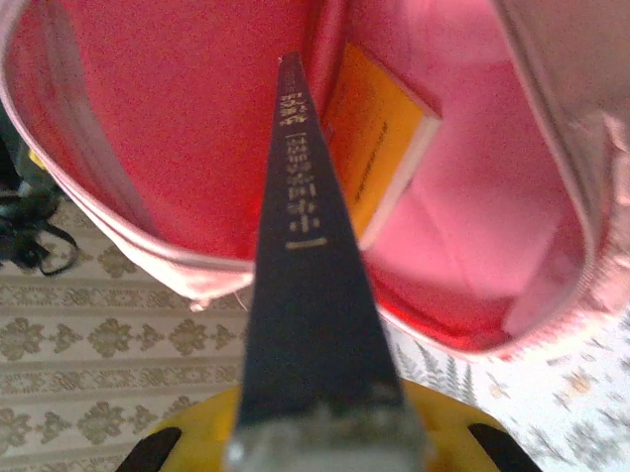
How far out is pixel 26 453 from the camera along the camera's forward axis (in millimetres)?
615

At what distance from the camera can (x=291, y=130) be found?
4.16 inches

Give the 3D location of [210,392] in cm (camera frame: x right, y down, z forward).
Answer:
(-19.9, 29.9, 74.1)

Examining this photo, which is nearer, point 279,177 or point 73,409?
point 279,177

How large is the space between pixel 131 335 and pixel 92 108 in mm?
602

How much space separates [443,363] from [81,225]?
671mm

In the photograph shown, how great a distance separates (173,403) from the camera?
0.71 m

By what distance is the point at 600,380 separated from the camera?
215 millimetres

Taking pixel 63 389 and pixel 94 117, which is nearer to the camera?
pixel 94 117

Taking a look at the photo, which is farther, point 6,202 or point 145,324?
point 145,324

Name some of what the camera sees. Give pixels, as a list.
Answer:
- orange book (380, 155)

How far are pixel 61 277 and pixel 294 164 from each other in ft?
2.44

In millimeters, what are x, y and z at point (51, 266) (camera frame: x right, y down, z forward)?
(-464, 53, 679)

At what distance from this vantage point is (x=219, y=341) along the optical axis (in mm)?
766

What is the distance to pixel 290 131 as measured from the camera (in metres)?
0.10

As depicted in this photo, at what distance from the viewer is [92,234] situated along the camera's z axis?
71.4 centimetres

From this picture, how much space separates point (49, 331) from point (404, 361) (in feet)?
2.00

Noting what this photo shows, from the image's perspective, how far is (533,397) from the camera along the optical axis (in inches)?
9.90
